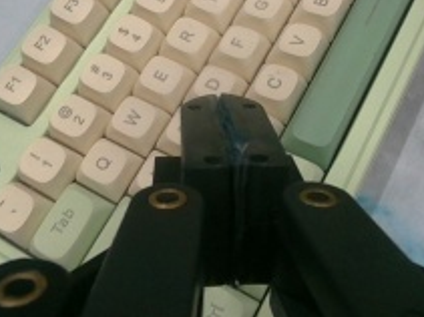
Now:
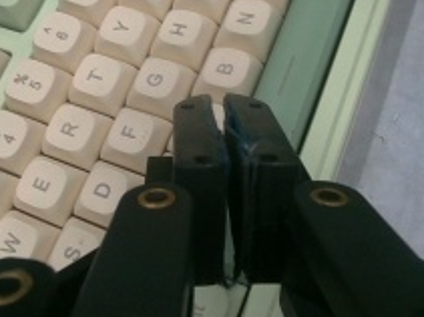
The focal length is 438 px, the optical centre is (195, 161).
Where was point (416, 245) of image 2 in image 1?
out of view
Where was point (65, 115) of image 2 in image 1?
[182, 25]
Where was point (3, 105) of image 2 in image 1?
[128, 15]
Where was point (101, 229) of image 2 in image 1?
hidden
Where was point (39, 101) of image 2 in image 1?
[163, 11]
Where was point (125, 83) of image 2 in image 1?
[235, 6]
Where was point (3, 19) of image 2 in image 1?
out of view
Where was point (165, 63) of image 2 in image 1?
out of view
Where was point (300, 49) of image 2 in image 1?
out of view
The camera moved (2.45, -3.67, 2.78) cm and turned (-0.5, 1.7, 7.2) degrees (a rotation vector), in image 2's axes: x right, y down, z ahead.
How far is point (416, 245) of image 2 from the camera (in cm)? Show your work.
In image 1: out of view, so can't triangulate
Depth by eye ≈ 13.2 cm
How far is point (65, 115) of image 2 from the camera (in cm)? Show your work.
In image 1: (182, 25)
Lens distortion: small
Corrected for the turn = (182, 25) rotated by (0.5, -1.7, -7.2) degrees = (152, 24)
Parallax in y = 24 - 115 = -91 px
Pixels from centre = 24 - 161 = -137 px
Depth = (focal length * move down - pixels from centre * move ahead) / parallax = (438 * (-3.67) - (-137) * 2.78) / (-91) = (-1607.46 - (-380.86)) / (-91) = -1226.6 / (-91) = 13.5 cm
